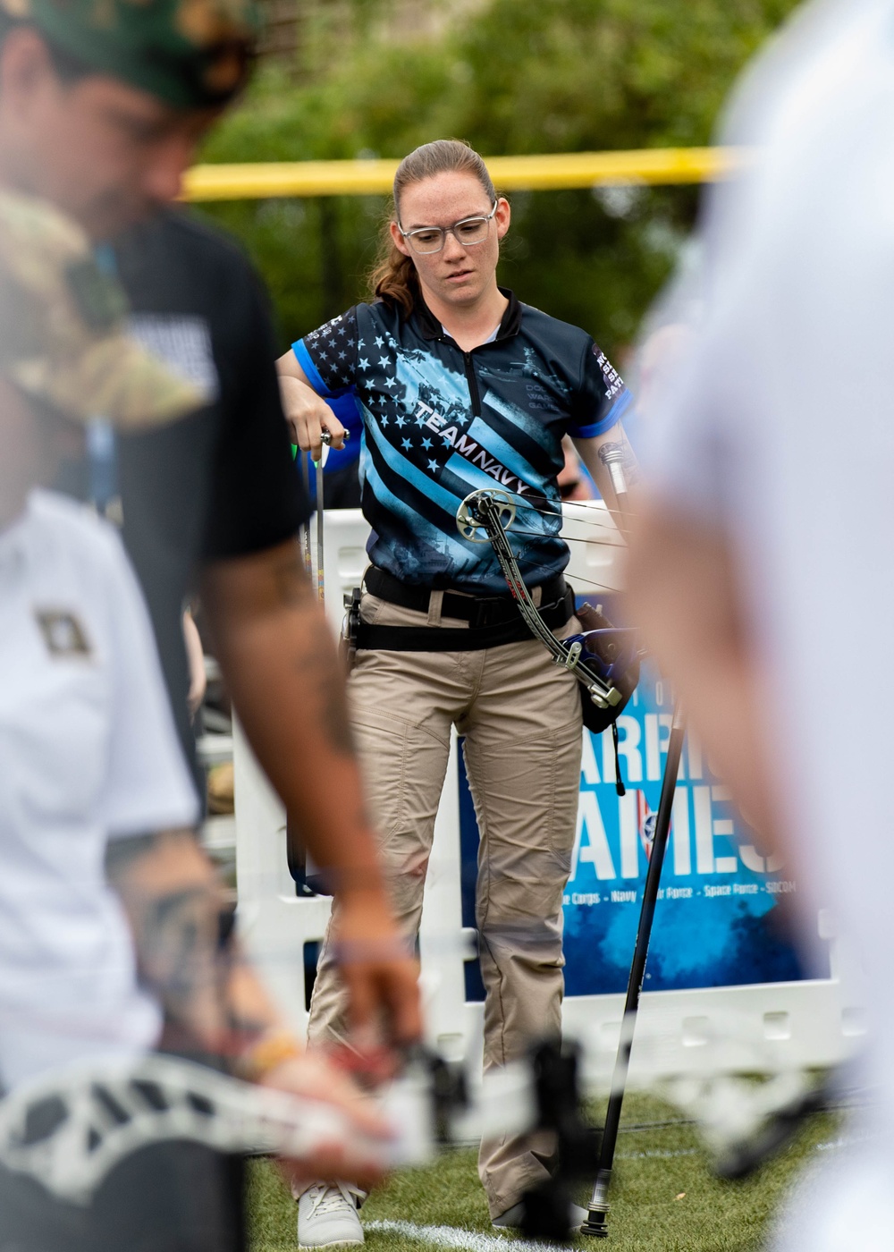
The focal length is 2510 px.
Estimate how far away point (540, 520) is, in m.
4.041
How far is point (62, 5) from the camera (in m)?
2.352
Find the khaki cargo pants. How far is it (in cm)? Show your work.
Location: (509, 816)
Edge pixels: (438, 596), (513, 1202)
Span in pixels = √((513 - 438)² + (1202 - 596)²) = 611 px
Physical span ≈ 100.3 cm
Distance from the camera = focal length × physical span / span in pixels = 2510 × 100.3 / 611 = 412.0 cm
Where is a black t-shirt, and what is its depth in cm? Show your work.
Location: (209, 447)
Edge pixels: (190, 740), (194, 222)
Span in pixels = √((194 - 190)² + (740 - 222)²) = 518 px
Physical span ≈ 51.4 cm
Distance from the camera = focal length × physical span / span in pixels = 2510 × 51.4 / 518 = 249.1 cm
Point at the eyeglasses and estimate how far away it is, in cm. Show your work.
Location: (441, 233)
Edge pixels: (405, 238), (490, 224)
Span in pixels = √((490 - 405)² + (238 - 224)²) = 86 px
Physical span ≈ 14.0 cm
Distance from the camera = focal length × physical span / span in pixels = 2510 × 14.0 / 86 = 408.6 cm
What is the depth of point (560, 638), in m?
4.135
